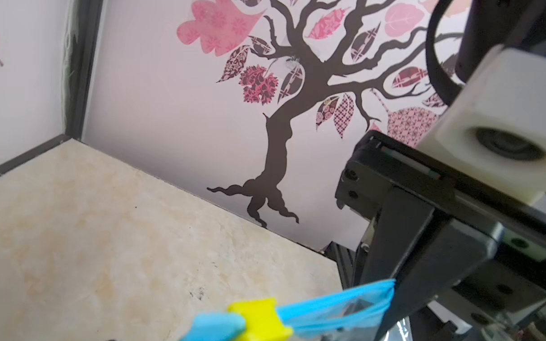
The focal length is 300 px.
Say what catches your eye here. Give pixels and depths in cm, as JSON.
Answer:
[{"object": "yellow slider", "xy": [257, 331], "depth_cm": 8.3}]

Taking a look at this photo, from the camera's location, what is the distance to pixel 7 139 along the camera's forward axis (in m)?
0.515

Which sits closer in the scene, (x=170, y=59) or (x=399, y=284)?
(x=399, y=284)

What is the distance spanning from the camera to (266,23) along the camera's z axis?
2.099 feet

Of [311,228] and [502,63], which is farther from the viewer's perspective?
[311,228]

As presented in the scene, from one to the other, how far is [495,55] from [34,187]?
62.3 centimetres

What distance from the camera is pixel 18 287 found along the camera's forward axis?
33.4 centimetres

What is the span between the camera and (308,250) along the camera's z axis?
74.7cm

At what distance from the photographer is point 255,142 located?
0.730m

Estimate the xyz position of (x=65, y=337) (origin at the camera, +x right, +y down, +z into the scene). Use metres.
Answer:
(-0.252, 0.191, 0.319)

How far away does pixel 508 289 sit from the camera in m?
0.173

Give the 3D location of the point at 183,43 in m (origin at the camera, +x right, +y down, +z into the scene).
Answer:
(-0.200, -0.261, 0.652)

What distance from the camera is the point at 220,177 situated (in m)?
0.764

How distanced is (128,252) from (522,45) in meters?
0.513

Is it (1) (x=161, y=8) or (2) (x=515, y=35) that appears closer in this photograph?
(2) (x=515, y=35)

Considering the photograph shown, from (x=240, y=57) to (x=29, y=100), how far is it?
45.3cm

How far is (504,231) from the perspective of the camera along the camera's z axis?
161 millimetres

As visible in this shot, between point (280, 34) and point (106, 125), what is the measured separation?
0.468m
